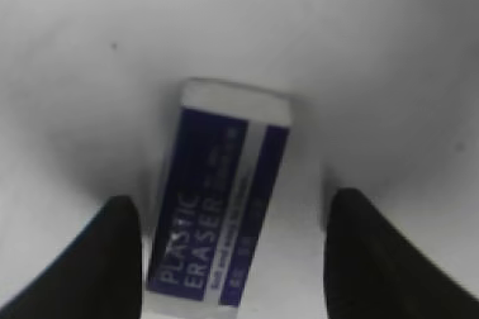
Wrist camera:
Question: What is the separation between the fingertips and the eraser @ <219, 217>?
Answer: 1.2 cm

